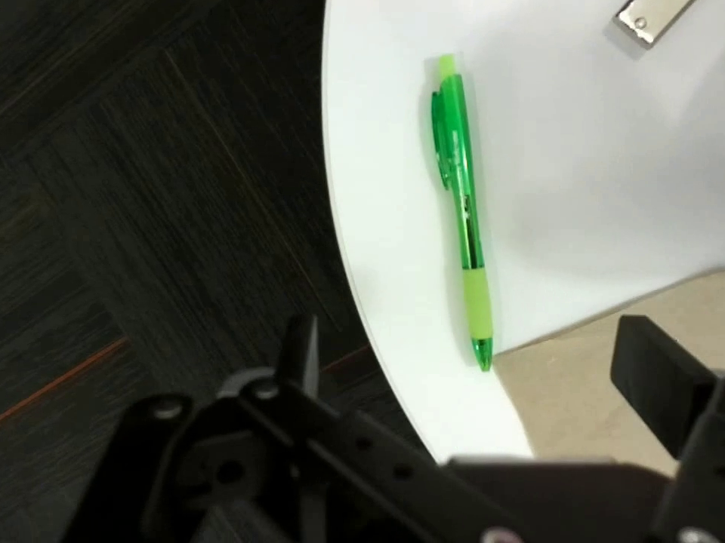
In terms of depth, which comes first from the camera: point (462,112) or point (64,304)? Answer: point (462,112)
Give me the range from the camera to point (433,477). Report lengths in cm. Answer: 8.3
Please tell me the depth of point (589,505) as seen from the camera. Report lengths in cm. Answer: 8.6
